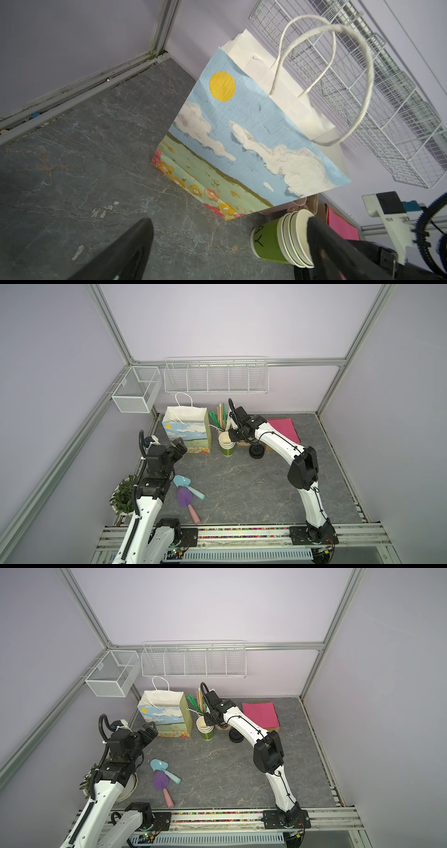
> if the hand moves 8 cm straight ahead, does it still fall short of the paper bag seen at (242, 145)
Yes
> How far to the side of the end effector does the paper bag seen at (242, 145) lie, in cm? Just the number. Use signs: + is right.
2.3
